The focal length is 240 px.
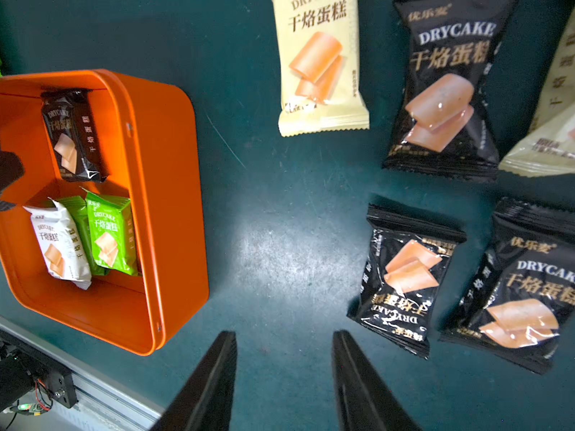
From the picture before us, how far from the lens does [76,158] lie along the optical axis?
0.684 ft

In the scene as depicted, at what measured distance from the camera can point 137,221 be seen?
0.486 feet

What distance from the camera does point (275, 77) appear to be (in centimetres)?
15.8

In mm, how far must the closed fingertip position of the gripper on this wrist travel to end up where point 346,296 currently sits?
98

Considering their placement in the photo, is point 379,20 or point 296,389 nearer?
point 379,20

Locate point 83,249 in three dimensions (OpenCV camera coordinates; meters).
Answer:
(-0.202, 0.031, 0.227)

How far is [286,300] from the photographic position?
201mm

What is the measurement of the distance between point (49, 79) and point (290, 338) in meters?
0.252

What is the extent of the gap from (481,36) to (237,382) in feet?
0.984

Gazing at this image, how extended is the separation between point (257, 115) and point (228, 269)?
123 mm

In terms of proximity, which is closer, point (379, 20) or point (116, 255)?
point (379, 20)

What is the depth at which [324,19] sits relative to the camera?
5.06 inches

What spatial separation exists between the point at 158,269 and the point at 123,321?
95 millimetres

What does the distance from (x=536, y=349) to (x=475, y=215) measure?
2.96 inches

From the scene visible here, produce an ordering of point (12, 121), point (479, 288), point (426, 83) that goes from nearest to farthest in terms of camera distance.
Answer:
point (426, 83)
point (479, 288)
point (12, 121)

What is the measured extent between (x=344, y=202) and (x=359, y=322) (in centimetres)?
8.0

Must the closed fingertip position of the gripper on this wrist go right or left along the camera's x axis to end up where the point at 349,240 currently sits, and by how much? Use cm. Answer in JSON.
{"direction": "right", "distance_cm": 4.3}

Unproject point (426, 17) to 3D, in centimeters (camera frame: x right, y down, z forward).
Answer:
(6.2, -8.3, 11.1)

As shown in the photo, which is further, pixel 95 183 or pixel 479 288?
pixel 95 183

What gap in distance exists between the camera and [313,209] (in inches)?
6.83

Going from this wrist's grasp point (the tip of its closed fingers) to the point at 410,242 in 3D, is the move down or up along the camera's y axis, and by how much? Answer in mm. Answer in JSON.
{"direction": "up", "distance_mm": 35}

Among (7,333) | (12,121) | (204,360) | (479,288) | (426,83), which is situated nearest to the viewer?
(204,360)

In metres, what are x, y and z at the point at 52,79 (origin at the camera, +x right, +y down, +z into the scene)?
(-0.158, -0.085, 0.152)

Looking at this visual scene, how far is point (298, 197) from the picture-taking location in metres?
0.174

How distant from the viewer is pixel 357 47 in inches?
5.11

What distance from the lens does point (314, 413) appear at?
0.222 meters

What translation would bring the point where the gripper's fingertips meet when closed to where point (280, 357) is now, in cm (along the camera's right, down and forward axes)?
(-0.7, 6.9, 12.3)
